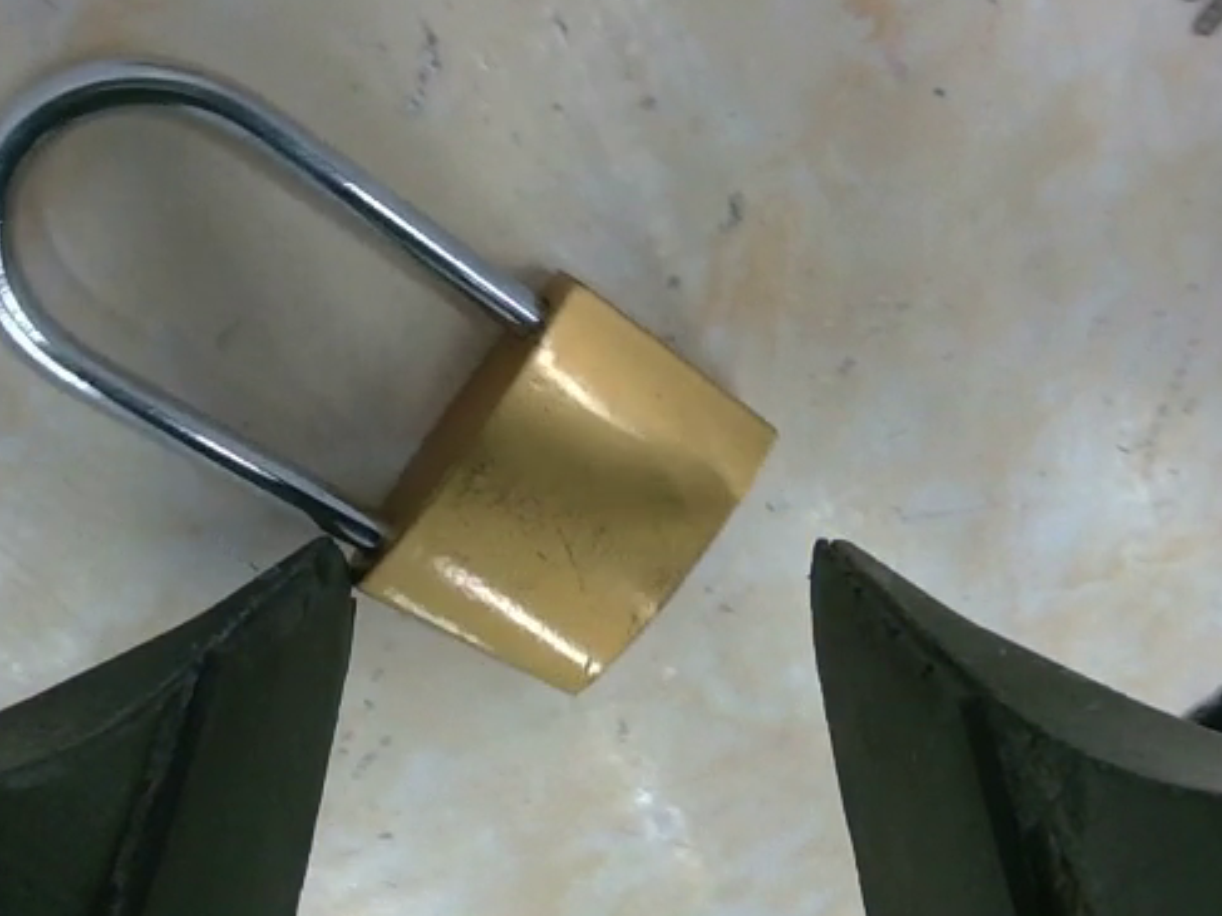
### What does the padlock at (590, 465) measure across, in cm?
About 4.6 centimeters.

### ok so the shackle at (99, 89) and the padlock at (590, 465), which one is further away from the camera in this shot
The padlock.

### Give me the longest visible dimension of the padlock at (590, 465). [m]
About 0.114 meters.

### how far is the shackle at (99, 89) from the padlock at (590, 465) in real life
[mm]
About 82 millimeters.

